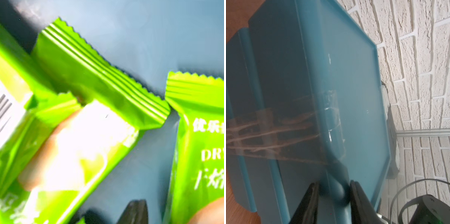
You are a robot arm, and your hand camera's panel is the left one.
What's the as-the-crow-flies distance from the spot at pixel x=146, y=75 to the spot at pixel x=161, y=146? I need it in centimeters. No need to be exact.
3 cm
What's the as-the-crow-flies distance from the spot at pixel x=120, y=206 to the spot at pixel x=120, y=105? I need it in centimeters. No need to be exact.
4 cm
What's the as-the-crow-flies distance from the spot at pixel x=25, y=27 to the spot at pixel x=97, y=172? I need it in centimeters. No need to be exact.
6 cm
Along the viewing direction, how far away is the spot at pixel x=146, y=75? I need it in centimeters. No need to be exact.
11 cm
How far off is the spot at pixel x=120, y=105 from whoever took this picture? I need it in centimeters. No need to be exact.
11 cm
What is the depth value of the spot at pixel x=120, y=206? I need it in centimeters. No need to be exact.
13 cm
the depth at the spot at pixel x=116, y=103? I need it in centimeters. No need to be exact.
11 cm
